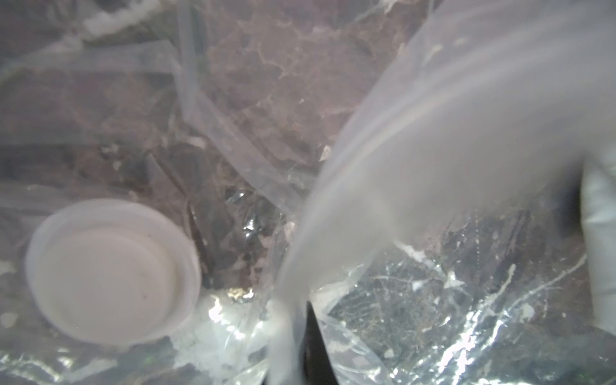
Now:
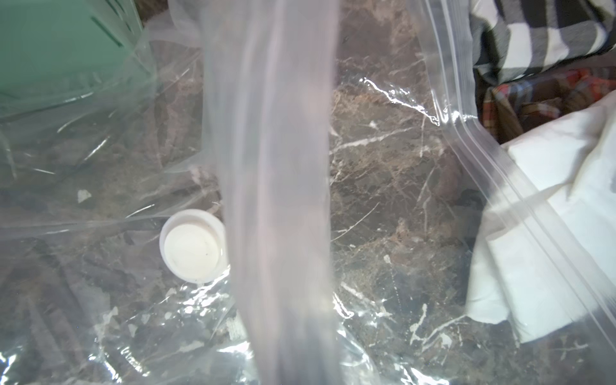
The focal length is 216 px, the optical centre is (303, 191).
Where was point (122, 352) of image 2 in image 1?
out of view
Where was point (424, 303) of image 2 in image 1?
[513, 263]
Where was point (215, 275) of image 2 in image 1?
moved
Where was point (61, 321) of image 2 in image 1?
out of view
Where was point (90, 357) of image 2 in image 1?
out of view
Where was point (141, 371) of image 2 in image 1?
out of view
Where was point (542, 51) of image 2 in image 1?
out of view
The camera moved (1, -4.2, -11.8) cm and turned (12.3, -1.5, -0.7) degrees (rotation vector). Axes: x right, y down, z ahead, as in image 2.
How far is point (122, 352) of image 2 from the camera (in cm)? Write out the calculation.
Match in image 1: out of view, so can't triangulate
Estimated depth ≈ 18.2 cm
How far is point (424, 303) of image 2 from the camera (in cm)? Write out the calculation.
Match in image 1: (513, 263)
Lens distortion: small, but non-square pixels can throw off triangulation
Estimated depth ≈ 25.2 cm
